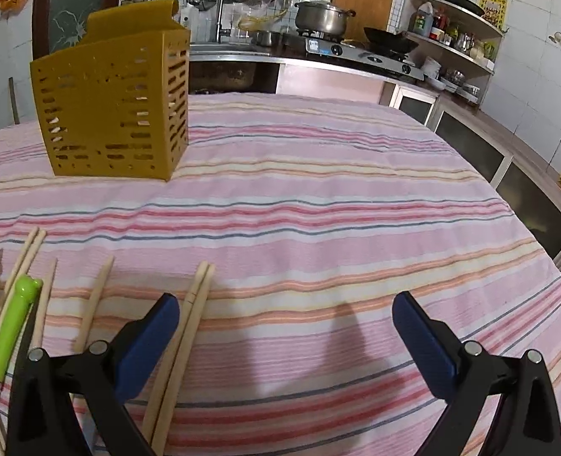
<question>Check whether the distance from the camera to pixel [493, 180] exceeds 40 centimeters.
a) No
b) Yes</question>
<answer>b) Yes</answer>
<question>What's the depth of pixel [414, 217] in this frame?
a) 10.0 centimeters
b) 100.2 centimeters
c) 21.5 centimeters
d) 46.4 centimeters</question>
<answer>c) 21.5 centimeters</answer>
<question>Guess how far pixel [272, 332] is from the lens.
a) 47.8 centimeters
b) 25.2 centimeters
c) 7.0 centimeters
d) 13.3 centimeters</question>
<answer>d) 13.3 centimeters</answer>
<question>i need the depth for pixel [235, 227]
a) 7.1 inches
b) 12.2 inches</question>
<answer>a) 7.1 inches</answer>
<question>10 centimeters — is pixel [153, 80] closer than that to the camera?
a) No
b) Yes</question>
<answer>a) No</answer>
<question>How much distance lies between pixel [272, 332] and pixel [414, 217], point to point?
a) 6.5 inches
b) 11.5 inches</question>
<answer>a) 6.5 inches</answer>
